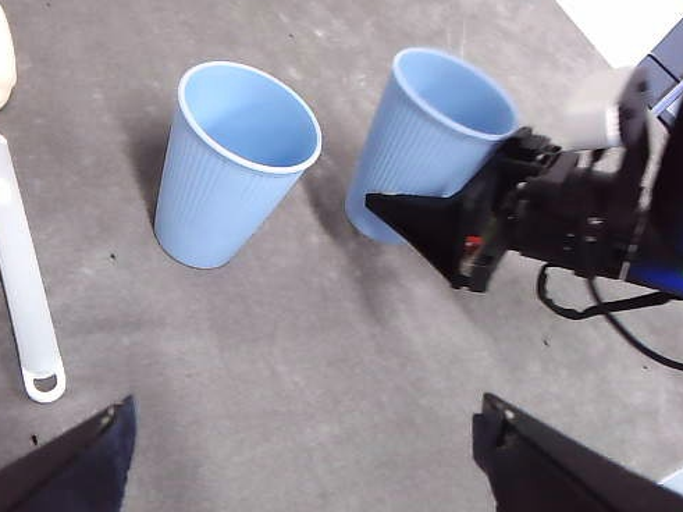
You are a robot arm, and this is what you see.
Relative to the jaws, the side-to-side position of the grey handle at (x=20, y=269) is 150mm left.
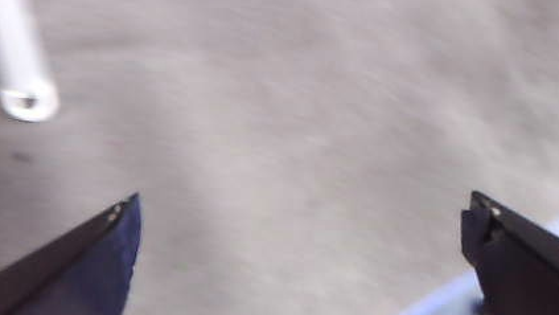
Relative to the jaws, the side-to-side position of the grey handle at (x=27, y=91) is 136mm left.
